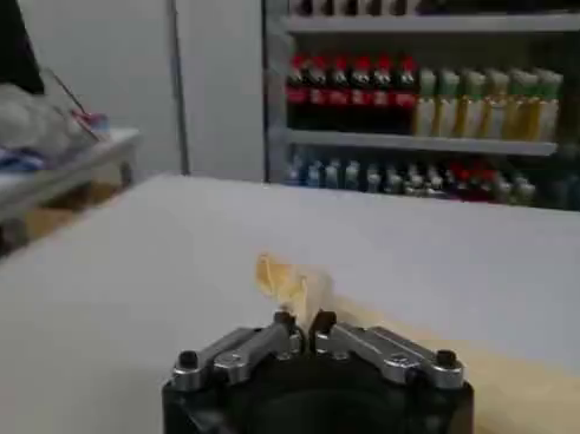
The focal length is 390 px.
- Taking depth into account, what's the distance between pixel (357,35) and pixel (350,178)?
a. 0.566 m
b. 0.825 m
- a. 0.566 m
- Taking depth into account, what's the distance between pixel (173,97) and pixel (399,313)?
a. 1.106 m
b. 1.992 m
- b. 1.992 m
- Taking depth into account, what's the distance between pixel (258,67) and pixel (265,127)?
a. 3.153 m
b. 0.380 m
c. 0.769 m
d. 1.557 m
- c. 0.769 m
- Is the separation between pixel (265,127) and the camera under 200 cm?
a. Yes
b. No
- a. Yes
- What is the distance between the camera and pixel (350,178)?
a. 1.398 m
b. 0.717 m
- a. 1.398 m
